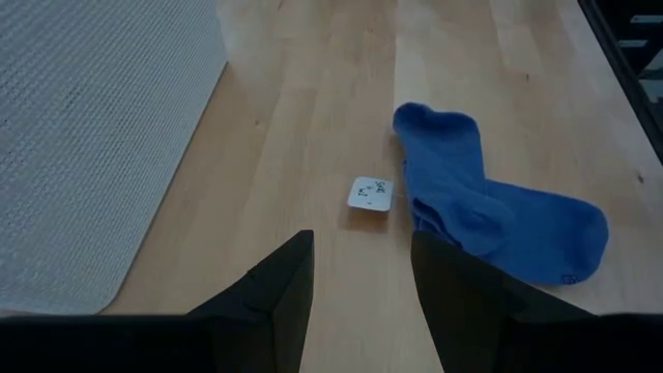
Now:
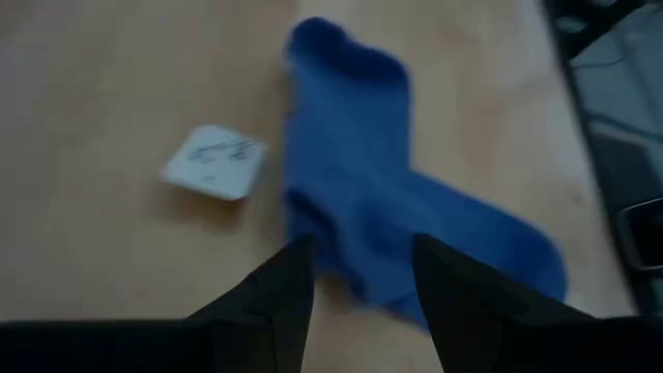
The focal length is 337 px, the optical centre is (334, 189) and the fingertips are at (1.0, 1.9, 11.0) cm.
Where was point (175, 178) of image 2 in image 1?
[353, 205]
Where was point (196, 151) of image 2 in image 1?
[359, 191]
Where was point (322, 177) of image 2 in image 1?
[429, 193]
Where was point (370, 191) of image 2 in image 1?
[458, 195]
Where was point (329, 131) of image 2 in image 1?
[429, 166]
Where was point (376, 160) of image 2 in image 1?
[462, 178]
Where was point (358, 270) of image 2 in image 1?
[457, 239]
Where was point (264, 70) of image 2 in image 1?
[382, 139]
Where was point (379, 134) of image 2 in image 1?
[461, 162]
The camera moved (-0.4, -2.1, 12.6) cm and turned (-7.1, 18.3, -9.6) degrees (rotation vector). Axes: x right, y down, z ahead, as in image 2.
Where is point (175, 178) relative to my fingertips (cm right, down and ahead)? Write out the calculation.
Match in image 1: (353, 205)
Lens distortion: small
With the camera's turn undone = (353, 205) rotated by (7.1, -18.3, 9.6) degrees = (244, 157)
Disparity in x = 244 − 175 = 69 px
Pixels from centre = 244 − 334 = -90 px
Depth = (focal length × move right − pixels from centre × move ahead) ÷ disparity = (337 × (-0.4) − (-90) × 12.6) ÷ 69 = (-134.8 − (-1134)) ÷ 69 = 999.2 ÷ 69 = 14.5 cm
Right of the camera = (x − centre x) × depth ÷ focal length = (175 − 334) × 14.5 ÷ 337 = -6.8 cm
Down from the camera = (y − centre y) × depth ÷ focal length = (178 − 189) × 14.5 ÷ 337 = -0.5 cm
Offset = (right, down, depth) − fingertips = (-6.8, -0.5, 14.5) − (1.0, 1.9, 11.0) = (-7.8, -2.4, 3.5) cm
Would closing now pinch that exact spot? no
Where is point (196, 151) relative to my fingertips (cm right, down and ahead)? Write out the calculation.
Match in image 1: (359, 191)
Lens distortion: small
With the camera's turn undone = (359, 191) rotated by (7.1, -18.3, 9.6) degrees = (253, 143)
Disparity in x = 253 − 196 = 57 px
Pixels from centre = 253 − 334 = -81 px
Depth = (focal length × move right − pixels from centre × move ahead) ÷ disparity = (337 × (-0.4) − (-81) × 12.6) ÷ 57 = (-134.8 − (-1020.6)) ÷ 57 = 885.8 ÷ 57 = 15.5 cm
Right of the camera = (x − centre x) × depth ÷ focal length = (196 − 334) × 15.5 ÷ 337 = -6.3 cm
Down from the camera = (y − centre y) × depth ÷ focal length = (151 − 189) × 15.5 ÷ 337 = -1.7 cm
Offset = (right, down, depth) − fingertips = (-6.3, -1.7, 15.5) − (1.0, 1.9, 11.0) = (-7.3, -3.6, 4.5) cm
Would closing now pinch that exact spot? no
